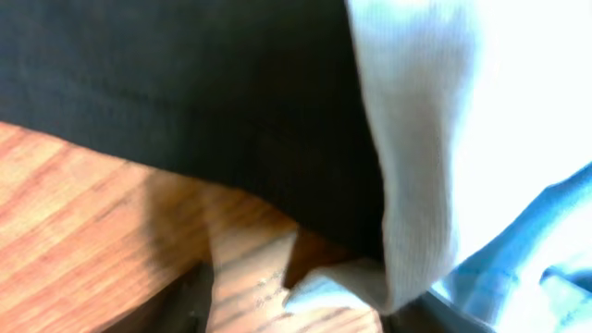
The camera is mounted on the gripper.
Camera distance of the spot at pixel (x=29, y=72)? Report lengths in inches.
3.0 inches, roughly.
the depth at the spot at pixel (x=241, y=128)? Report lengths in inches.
It's about 3.3 inches away.
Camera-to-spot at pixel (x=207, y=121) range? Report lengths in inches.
Estimated at 3.2 inches.
